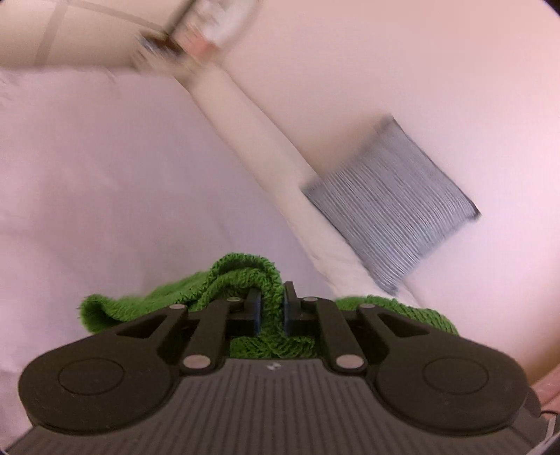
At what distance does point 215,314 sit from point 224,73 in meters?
1.196

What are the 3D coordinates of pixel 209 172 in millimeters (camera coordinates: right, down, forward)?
(-175, -142, 667)

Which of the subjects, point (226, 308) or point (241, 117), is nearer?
point (226, 308)

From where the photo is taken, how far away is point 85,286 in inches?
12.59

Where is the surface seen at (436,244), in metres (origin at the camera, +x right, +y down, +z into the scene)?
(0.475, 0.055, 0.677)

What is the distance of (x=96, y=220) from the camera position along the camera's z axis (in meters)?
0.379

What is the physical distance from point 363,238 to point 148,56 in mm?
1359

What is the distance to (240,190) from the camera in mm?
707

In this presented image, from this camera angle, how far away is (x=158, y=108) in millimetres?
693

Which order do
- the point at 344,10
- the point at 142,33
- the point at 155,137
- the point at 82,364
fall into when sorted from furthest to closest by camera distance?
the point at 142,33 > the point at 344,10 > the point at 155,137 > the point at 82,364

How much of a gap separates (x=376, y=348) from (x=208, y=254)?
492 mm

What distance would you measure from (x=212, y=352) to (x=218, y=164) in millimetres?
697

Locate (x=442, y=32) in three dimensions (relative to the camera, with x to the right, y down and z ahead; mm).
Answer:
(585, -681, 586)

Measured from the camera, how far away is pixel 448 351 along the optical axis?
0.057 metres

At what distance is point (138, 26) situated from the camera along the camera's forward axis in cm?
113.0

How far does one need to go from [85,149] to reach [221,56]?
95.2 cm

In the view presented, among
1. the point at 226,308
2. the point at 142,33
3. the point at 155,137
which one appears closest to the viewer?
the point at 226,308

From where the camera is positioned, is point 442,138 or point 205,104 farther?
point 205,104

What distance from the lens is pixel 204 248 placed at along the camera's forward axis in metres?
0.530

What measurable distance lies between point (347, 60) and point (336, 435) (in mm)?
1020

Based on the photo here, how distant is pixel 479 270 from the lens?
0.641 meters

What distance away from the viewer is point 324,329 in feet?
0.261

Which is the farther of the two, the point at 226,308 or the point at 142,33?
the point at 142,33
